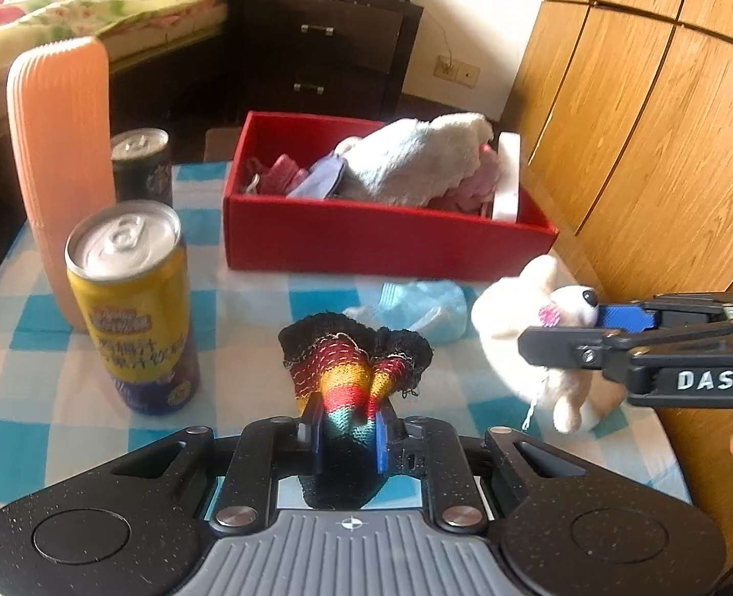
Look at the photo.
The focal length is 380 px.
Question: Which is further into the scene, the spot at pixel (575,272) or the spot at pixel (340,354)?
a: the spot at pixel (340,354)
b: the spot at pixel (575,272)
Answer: b

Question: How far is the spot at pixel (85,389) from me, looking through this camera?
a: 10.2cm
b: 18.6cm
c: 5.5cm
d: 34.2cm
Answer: b

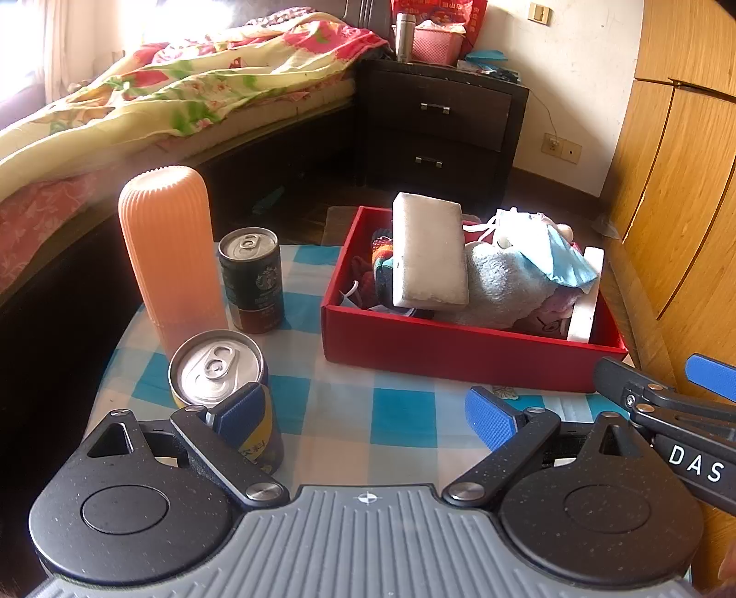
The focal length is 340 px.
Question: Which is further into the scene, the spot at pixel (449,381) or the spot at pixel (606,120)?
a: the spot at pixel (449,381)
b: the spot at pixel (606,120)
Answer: b

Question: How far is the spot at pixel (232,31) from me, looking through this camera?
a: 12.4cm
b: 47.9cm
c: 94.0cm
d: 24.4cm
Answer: c

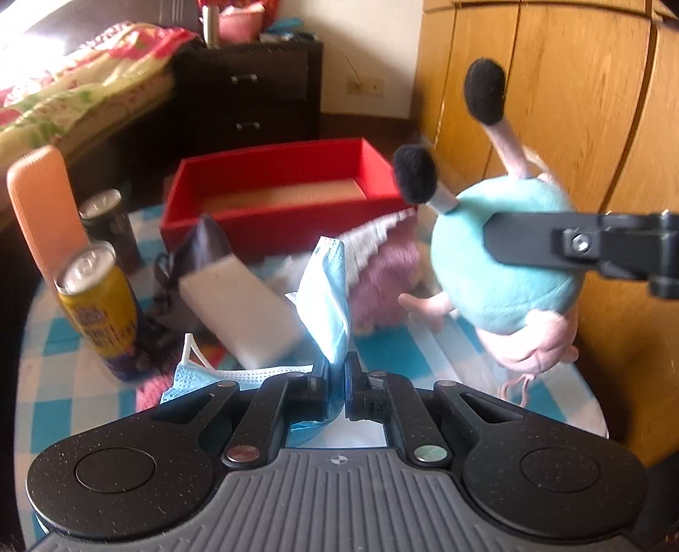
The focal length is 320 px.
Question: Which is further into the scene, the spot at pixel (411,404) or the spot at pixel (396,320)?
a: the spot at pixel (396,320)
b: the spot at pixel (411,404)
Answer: a

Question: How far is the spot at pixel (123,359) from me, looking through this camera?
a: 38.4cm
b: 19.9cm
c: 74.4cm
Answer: b

